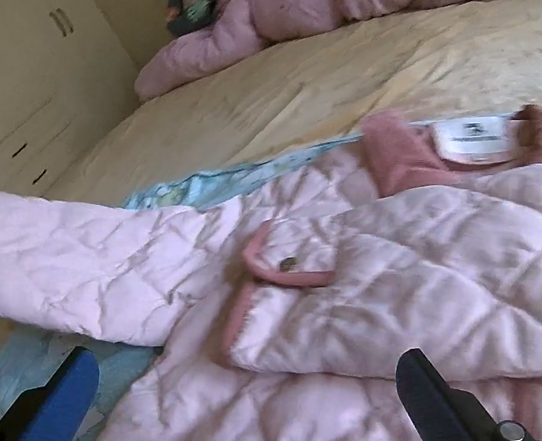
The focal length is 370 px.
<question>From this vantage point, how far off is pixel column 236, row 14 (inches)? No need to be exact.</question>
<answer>~48 inches</answer>
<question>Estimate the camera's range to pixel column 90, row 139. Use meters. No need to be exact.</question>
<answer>~2.17 meters</answer>
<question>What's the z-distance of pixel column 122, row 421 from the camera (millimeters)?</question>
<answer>~239 millimeters</answer>
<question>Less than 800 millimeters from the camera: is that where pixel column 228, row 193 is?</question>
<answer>yes</answer>
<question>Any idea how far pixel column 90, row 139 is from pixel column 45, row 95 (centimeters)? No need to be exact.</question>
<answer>~44 centimeters</answer>
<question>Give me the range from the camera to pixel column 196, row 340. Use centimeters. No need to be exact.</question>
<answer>~29 centimeters</answer>
